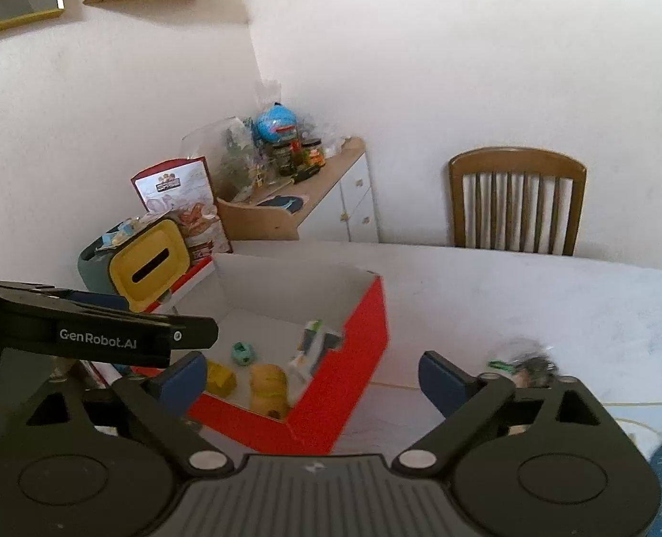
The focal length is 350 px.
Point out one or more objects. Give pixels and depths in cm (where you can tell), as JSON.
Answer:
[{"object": "red-rimmed white cardboard box", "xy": [359, 339], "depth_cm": 36.8}, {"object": "red snack bag", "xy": [184, 201], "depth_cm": 65.7}, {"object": "wooden chair", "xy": [514, 201], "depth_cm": 104.7}, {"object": "snack packet", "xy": [314, 350]}, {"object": "yellow block", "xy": [221, 379], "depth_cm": 40.7}, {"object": "yellow toy animal", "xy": [269, 389], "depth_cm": 36.5}]

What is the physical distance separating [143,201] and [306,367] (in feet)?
1.751

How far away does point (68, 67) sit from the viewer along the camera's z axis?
509 mm

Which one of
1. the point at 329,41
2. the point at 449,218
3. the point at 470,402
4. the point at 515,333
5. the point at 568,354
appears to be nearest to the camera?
the point at 470,402

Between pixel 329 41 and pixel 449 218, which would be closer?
pixel 329 41

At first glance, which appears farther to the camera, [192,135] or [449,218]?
[449,218]

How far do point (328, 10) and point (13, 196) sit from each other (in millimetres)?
1060

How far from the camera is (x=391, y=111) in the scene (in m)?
1.103

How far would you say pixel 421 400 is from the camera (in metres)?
0.373

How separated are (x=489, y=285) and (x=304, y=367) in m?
0.318

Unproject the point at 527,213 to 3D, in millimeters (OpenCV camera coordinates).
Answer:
(642, -180, 1028)

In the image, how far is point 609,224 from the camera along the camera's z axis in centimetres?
99.9

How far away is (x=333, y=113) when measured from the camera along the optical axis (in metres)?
1.177

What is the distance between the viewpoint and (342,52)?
1.037 metres

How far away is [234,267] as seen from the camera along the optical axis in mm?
516

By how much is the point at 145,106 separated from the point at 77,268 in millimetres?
427

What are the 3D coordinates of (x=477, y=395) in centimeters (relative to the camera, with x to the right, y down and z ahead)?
(3.6, 3.0, 7.7)

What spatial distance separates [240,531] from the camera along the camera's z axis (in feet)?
0.127
